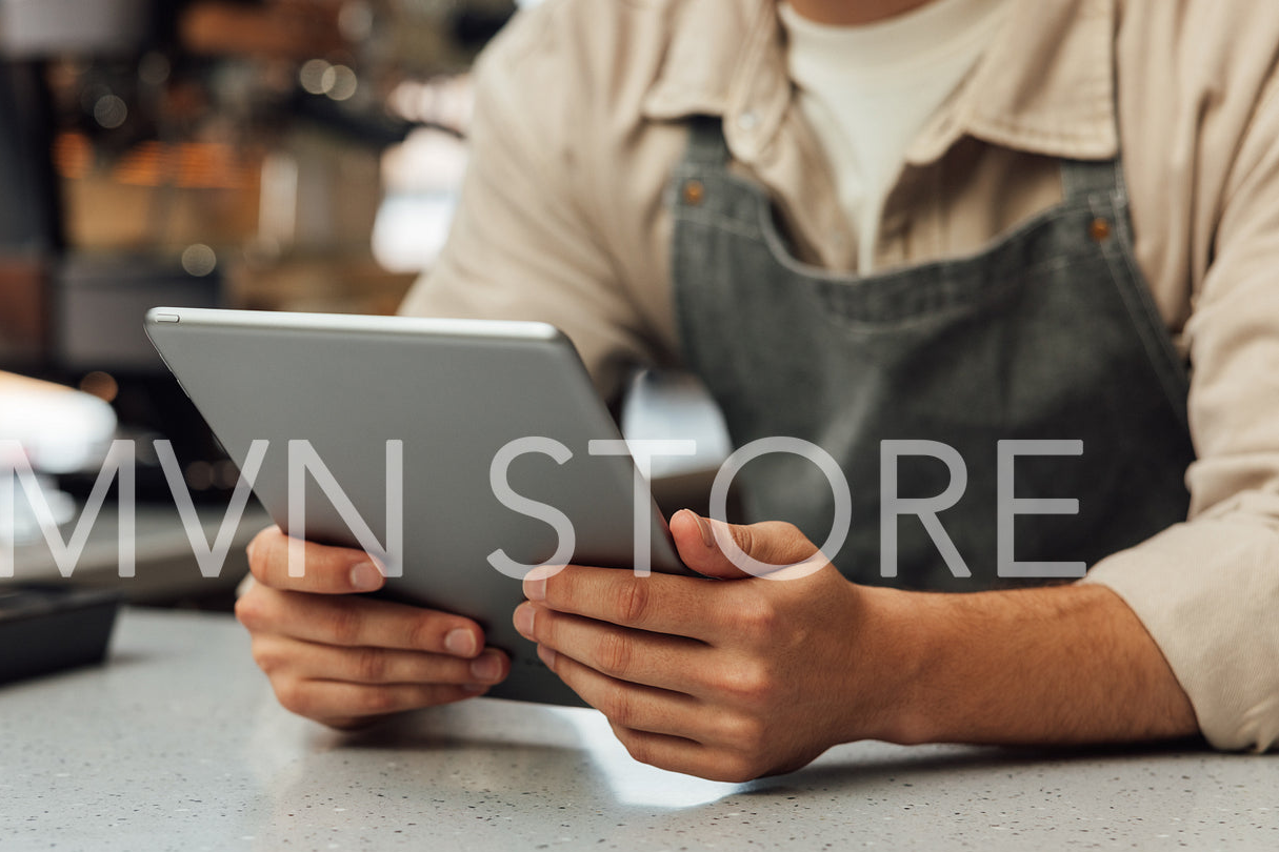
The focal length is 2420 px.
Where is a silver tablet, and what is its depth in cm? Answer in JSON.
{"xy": [427, 454], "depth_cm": 97.7}
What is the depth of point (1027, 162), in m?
1.307
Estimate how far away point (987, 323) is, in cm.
132.5
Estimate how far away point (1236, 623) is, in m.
1.066
